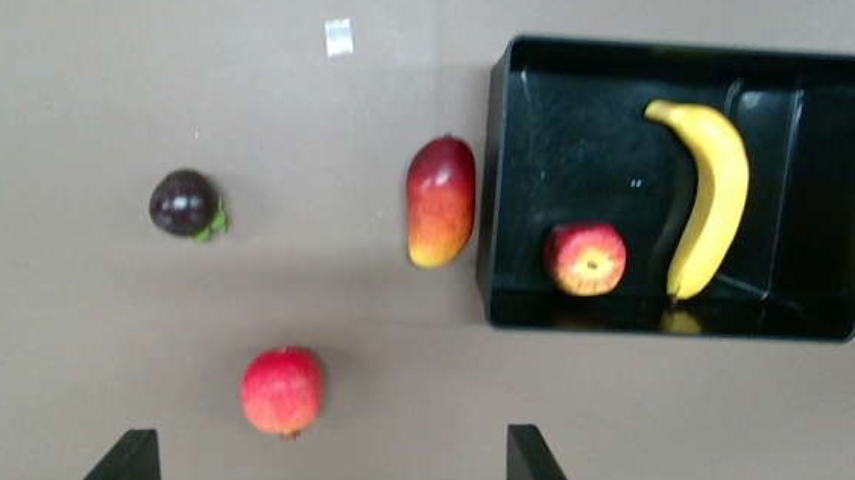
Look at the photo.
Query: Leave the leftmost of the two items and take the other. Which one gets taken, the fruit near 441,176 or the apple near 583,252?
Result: the apple
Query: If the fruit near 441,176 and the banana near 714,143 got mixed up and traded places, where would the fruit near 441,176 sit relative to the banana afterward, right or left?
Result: right
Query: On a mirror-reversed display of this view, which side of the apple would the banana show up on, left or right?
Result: left
